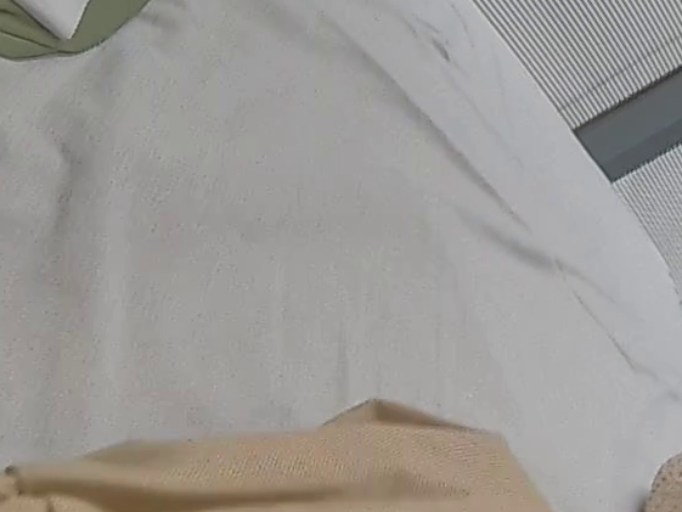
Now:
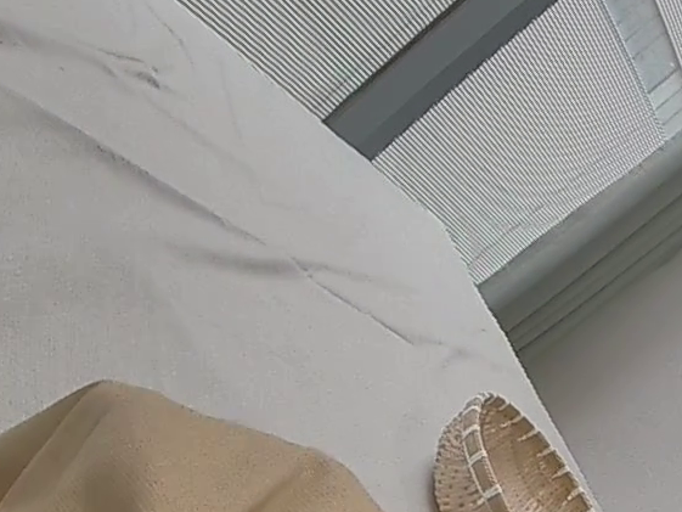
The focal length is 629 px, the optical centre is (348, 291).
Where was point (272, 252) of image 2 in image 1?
[534, 245]
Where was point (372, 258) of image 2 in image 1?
[607, 279]
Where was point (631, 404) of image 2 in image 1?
out of view
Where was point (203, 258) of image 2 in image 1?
[482, 232]
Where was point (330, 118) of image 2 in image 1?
[577, 132]
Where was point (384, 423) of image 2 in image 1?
[608, 442]
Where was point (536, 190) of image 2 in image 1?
out of view
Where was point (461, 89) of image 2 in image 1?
out of view
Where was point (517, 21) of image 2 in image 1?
out of view
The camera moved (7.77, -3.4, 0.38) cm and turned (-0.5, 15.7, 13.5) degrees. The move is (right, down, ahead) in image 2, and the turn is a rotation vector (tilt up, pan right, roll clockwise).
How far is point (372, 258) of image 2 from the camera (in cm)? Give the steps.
Match in image 1: (607, 279)
Lens distortion: too large to triangulate
Depth ≈ 94.8 cm
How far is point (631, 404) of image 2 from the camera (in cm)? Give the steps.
Match in image 1: out of view, so can't triangulate
Depth ≈ 189.1 cm
